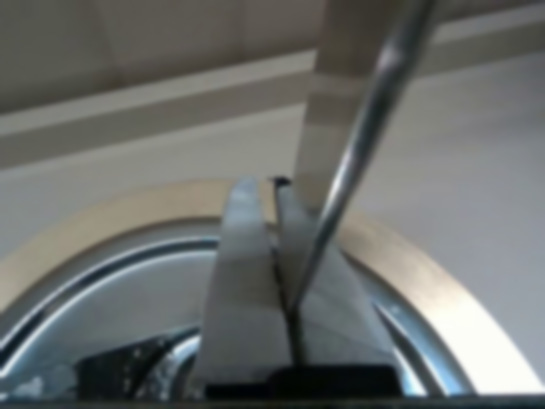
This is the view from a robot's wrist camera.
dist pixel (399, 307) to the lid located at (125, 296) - 12.7 cm.
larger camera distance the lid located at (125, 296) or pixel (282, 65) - Pixel (282, 65).
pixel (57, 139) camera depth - 19.4 cm.
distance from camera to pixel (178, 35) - 19.7 cm.
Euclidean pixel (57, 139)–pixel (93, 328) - 10.7 cm.
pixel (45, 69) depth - 18.4 cm.
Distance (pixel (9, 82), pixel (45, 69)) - 2.0 cm.
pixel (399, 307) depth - 17.3 cm.
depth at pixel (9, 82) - 18.2 cm.
